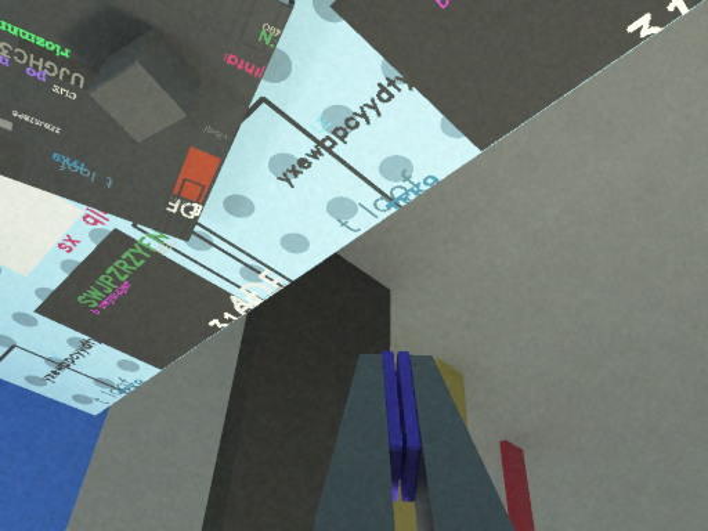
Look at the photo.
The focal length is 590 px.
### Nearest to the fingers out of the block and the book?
block

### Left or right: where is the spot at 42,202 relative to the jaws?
left

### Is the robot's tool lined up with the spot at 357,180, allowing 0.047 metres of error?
No

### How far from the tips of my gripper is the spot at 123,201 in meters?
0.290

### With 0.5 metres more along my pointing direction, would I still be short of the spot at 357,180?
No

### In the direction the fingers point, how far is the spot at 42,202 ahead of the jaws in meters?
0.285

